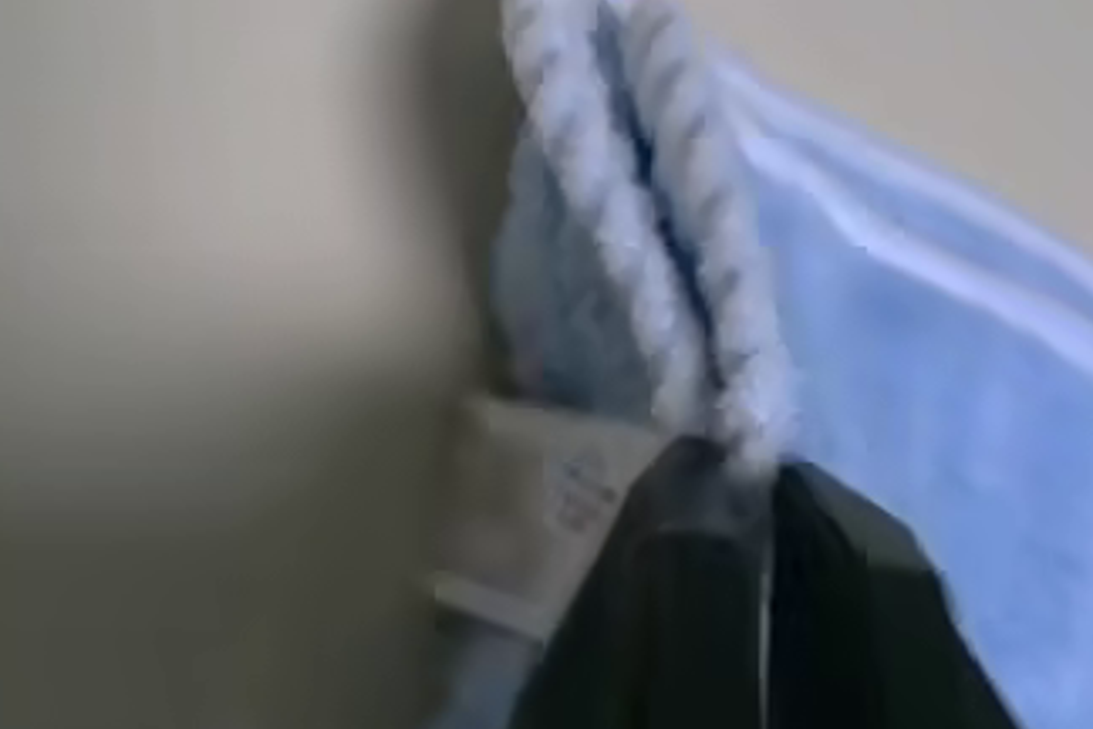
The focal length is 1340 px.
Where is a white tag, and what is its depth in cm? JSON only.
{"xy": [541, 477], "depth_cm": 15.1}
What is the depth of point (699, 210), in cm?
14.2
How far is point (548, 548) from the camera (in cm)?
14.7
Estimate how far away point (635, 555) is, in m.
0.10
